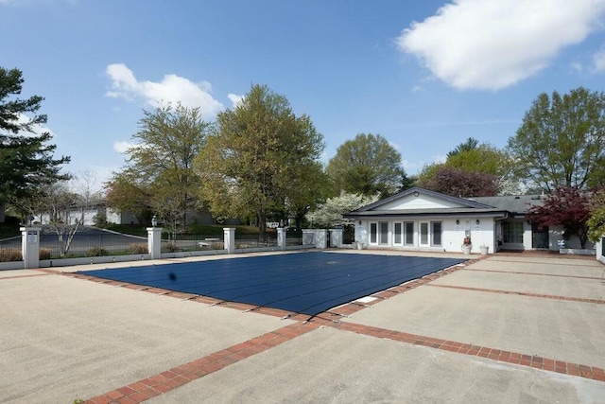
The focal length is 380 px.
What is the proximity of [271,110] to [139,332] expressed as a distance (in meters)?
24.5

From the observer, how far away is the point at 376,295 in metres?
9.16

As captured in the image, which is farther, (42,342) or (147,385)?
(42,342)

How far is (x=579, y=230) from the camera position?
23.6m

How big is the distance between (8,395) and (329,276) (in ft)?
30.6

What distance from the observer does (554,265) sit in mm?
16938

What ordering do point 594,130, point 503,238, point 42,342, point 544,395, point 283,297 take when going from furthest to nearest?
point 594,130 → point 503,238 → point 283,297 → point 42,342 → point 544,395

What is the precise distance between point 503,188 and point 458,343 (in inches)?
1582

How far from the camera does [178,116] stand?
36562 mm

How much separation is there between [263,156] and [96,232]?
1662cm

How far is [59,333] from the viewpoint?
19.4 feet

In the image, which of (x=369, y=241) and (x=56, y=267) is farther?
(x=369, y=241)

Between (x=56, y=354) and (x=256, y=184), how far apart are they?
21.9 metres

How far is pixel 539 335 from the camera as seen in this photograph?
5.98 meters

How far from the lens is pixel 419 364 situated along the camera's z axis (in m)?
4.62

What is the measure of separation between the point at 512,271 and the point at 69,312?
1451cm

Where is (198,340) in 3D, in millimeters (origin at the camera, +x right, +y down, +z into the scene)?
(-1504, 2006, 5547)

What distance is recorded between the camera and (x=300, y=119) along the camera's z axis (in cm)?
2912

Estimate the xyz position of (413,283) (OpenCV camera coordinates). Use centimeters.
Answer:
(330, 241, 1133)

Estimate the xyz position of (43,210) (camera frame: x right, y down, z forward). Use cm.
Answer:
(-1470, 48, 2170)

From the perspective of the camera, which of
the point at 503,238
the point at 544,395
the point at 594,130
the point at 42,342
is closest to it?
the point at 544,395

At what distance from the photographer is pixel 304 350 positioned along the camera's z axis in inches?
202

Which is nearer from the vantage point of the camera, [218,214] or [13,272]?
[13,272]
